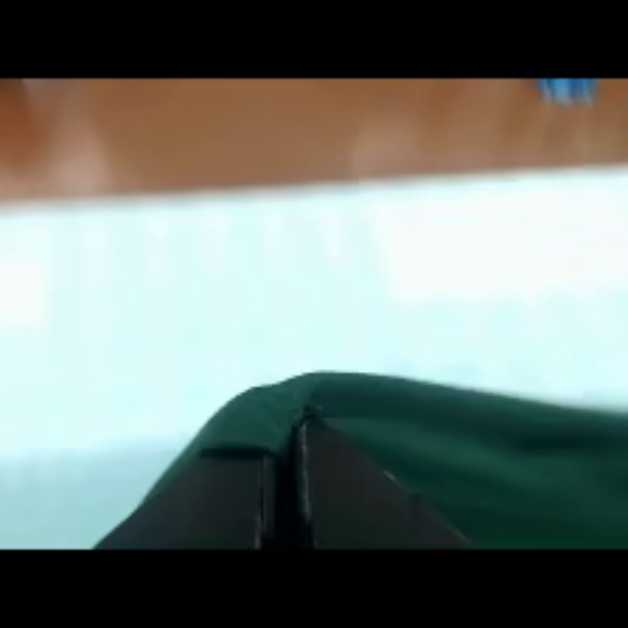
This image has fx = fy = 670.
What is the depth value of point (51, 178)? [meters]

I'd estimate 0.927 m.

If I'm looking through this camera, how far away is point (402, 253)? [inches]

Depth: 34.6 in.

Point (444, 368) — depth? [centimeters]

Roughly 78.4 cm.

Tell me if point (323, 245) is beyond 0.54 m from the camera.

yes

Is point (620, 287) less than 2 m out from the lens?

yes

